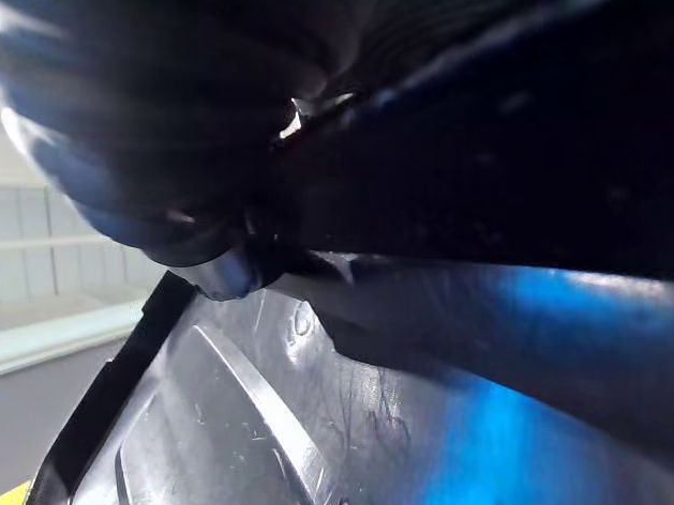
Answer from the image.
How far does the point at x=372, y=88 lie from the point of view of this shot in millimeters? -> 64 mm from the camera.
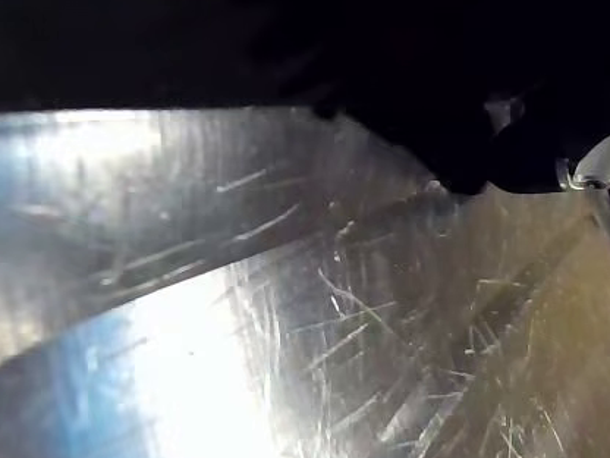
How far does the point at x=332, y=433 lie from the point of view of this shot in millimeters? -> 81 mm from the camera.
